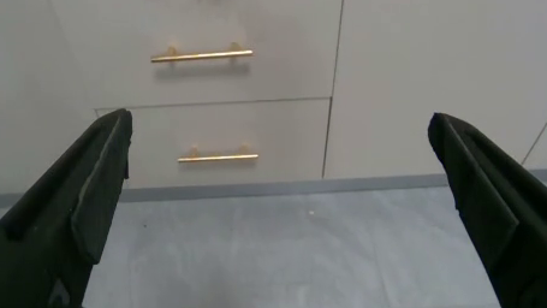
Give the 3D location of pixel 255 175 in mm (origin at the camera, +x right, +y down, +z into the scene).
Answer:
(-40, 45, 861)

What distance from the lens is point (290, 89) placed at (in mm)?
674

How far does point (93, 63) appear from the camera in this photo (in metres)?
0.602

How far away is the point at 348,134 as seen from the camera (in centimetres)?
77.3

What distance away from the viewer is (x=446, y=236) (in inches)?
33.27

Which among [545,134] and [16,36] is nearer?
[16,36]

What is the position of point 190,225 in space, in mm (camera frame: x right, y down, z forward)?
(-173, 149, 830)

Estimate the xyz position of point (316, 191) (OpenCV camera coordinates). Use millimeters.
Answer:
(96, 84, 906)

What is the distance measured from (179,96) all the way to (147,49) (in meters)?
0.101

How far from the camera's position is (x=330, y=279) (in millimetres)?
768

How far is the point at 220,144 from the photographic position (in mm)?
762

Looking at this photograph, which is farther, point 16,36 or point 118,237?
point 118,237

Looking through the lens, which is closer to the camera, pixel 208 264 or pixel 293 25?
pixel 293 25

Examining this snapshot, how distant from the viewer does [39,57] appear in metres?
0.587

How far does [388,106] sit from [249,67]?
0.268 m

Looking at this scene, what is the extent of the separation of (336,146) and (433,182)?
28.4 cm

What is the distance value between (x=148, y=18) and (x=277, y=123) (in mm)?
291

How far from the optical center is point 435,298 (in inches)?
29.96

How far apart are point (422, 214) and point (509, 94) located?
29.7 centimetres

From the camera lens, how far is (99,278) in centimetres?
74.9

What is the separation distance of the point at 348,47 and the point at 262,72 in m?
0.141
